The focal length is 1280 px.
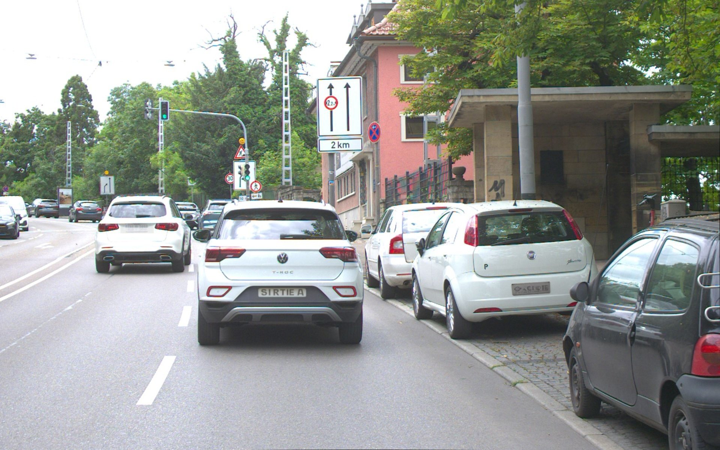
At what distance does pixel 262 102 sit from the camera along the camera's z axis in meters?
76.9

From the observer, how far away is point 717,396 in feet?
21.2

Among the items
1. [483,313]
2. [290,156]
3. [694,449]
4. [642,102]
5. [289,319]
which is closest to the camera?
[694,449]

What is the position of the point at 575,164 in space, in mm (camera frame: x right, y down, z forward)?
(4772, -1230, 28188)

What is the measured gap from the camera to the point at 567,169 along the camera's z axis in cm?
2822

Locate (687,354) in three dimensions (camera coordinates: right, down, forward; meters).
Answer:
(1.75, 0.70, 6.81)

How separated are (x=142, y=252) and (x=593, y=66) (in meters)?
10.6

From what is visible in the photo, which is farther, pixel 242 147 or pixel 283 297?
pixel 242 147

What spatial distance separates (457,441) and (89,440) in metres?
2.43

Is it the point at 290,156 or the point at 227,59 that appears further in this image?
the point at 227,59

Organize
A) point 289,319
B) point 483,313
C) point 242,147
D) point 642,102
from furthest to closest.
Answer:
1. point 242,147
2. point 642,102
3. point 483,313
4. point 289,319

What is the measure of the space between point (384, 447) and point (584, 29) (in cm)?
2125

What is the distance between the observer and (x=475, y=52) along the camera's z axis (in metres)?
29.9

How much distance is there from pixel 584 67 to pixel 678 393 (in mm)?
21553

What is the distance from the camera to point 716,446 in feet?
21.5

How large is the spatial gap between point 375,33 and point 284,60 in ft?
90.3

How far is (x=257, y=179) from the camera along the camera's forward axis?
70.3 m

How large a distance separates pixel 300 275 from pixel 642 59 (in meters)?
21.6

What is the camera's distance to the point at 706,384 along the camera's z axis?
6.60 meters

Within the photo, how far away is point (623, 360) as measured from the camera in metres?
7.97

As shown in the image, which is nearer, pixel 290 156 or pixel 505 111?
pixel 505 111

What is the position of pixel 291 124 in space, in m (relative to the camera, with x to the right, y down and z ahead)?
(-3.93, -5.67, 76.56)

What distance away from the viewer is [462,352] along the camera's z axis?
530 inches
